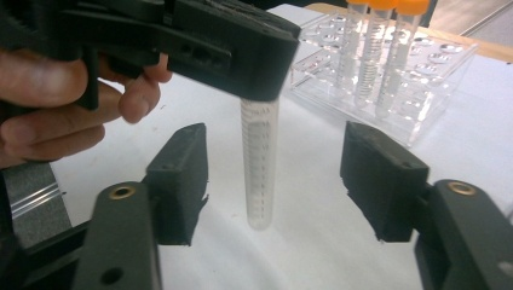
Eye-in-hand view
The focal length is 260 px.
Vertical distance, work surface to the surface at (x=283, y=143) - 0.0 cm
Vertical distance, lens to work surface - 18.9 cm
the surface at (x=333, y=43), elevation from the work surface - 6.7 cm
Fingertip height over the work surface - 10.3 cm
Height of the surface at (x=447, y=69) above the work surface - 7.0 cm
